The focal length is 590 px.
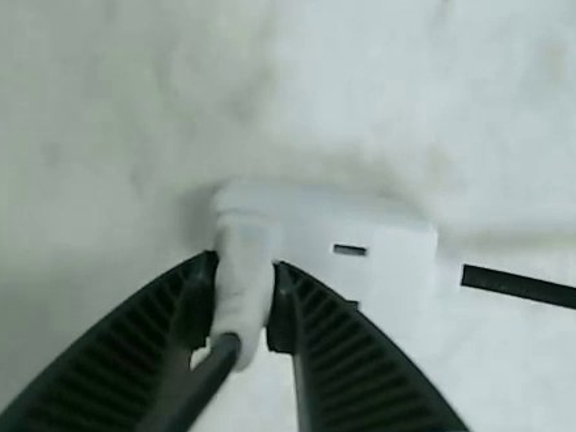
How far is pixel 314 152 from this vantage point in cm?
12.1

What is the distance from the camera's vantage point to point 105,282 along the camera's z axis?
0.13 m

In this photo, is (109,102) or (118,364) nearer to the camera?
(118,364)

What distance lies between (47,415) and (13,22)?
0.07 metres

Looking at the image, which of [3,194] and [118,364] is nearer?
[118,364]

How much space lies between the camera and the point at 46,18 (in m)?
0.11

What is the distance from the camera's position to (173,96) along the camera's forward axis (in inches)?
4.63

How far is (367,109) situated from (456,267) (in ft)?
0.13

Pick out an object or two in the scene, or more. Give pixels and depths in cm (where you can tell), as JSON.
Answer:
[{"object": "white two-prong plug", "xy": [242, 248], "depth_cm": 12.5}, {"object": "black cord", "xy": [567, 296]}, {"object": "white outlet socket block", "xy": [346, 231], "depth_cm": 12.8}]

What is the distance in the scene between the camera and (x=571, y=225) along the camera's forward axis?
0.416 feet

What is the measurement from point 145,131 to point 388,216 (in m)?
0.05

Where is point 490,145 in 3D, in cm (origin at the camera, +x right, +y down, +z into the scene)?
(4.0, -1.4, 12.0)

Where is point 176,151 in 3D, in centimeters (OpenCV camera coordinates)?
(-2.3, -1.3, 12.1)

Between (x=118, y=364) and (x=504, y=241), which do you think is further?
(x=504, y=241)

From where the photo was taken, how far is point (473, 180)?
123 mm

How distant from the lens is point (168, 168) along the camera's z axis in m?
0.12

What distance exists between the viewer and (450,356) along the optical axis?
0.14 meters
